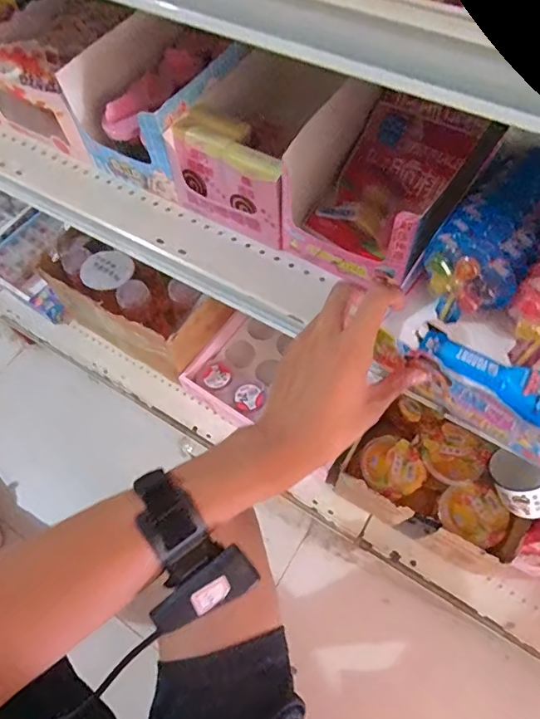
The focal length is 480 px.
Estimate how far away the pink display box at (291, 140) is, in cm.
50.5
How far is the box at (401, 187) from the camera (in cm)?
47.0
